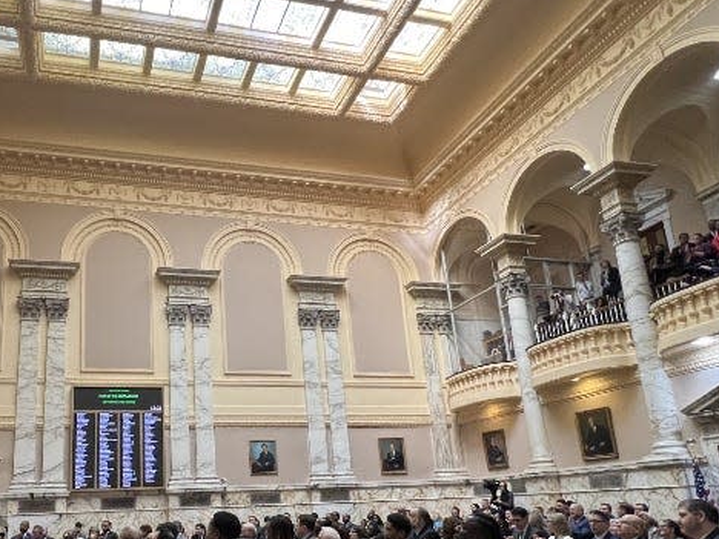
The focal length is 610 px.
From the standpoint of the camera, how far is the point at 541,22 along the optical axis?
14374 mm

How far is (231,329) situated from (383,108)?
6.84 metres

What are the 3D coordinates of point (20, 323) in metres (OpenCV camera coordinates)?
(-7.54, 1.14, 12.39)

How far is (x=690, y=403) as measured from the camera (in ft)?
38.3

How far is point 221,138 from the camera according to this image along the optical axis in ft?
52.0

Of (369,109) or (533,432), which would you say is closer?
(533,432)

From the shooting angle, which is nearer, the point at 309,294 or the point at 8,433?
the point at 8,433

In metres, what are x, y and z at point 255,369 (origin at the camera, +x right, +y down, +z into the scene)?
(-2.57, 2.46, 14.59)

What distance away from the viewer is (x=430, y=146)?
58.1 ft

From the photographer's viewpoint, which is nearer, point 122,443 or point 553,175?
point 122,443

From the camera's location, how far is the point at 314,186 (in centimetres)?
1699

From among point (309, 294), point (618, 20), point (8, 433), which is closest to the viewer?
point (8, 433)

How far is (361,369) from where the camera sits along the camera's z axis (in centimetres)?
1590

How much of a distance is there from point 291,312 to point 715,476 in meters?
9.00

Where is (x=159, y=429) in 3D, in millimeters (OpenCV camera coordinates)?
(-4467, 3557, 12733)

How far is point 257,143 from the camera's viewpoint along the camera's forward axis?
16.3 meters

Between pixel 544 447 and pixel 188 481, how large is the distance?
7622 millimetres

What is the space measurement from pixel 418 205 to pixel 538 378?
21.4ft

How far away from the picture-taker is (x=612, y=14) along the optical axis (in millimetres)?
13432

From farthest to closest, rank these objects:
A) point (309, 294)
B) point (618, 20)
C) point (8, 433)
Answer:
point (309, 294), point (618, 20), point (8, 433)

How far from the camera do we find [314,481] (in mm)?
13883

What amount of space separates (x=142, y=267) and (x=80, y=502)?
5739mm

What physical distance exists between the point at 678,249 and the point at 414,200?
6.86m
